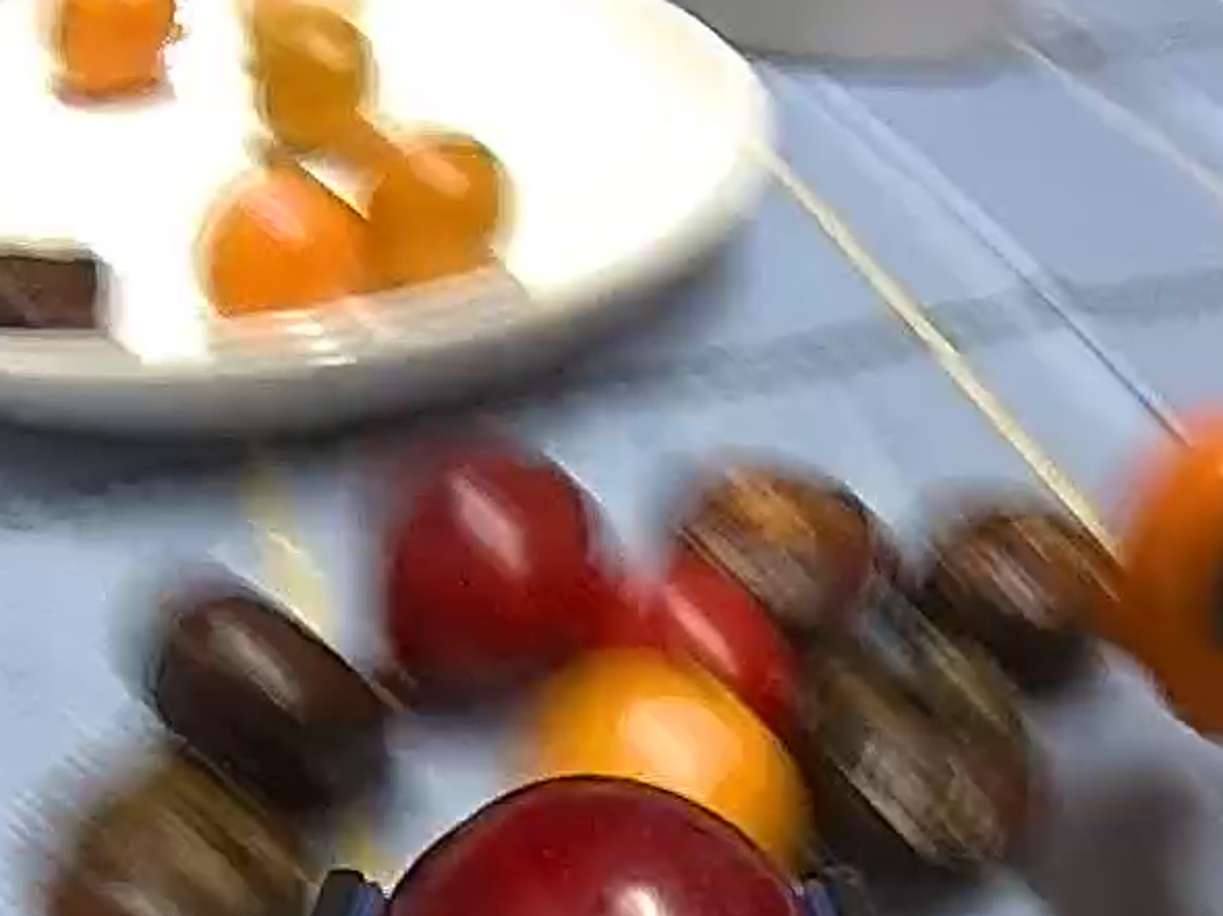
Question: Set the gripper width for the dark brown fruit at pixel (243, 682): how wide is it? Roughly is fine.
Answer: 2 cm

Question: What's the end-to-end length of the dark brown fruit at pixel (243, 682)? Roughly is fine.
Answer: 4 cm

Question: Identify whichever of the white plate at pixel (622, 123) and the dark brown fruit at pixel (243, 682) lies farther from the camera.
Answer: the white plate

